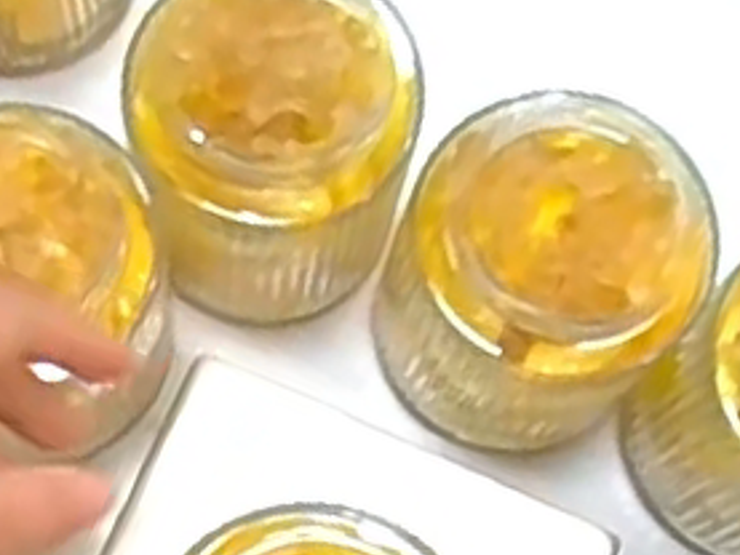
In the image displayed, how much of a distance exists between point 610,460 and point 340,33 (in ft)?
0.576

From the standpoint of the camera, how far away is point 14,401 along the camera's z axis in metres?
0.359

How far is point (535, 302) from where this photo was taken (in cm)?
42.7

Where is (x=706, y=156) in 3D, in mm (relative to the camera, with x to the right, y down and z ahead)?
(141, -50, 676)

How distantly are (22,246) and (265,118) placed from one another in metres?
0.076

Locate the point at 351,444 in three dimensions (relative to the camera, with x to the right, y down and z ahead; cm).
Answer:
(-0.6, 5.3, 49.1)

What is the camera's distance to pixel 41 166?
0.420 meters

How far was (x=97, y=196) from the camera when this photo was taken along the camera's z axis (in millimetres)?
424

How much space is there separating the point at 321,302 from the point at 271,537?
16.0 centimetres

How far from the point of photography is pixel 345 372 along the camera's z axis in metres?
0.523

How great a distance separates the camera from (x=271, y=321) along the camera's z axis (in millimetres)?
516

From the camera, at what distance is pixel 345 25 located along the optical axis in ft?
1.448

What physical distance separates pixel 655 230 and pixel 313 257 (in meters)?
0.124

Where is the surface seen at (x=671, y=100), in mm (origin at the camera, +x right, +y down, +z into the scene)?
(127, -74, 681)

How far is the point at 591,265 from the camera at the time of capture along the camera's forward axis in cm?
43.0

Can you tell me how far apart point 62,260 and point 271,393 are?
0.345 feet

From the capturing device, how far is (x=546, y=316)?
16.79 inches
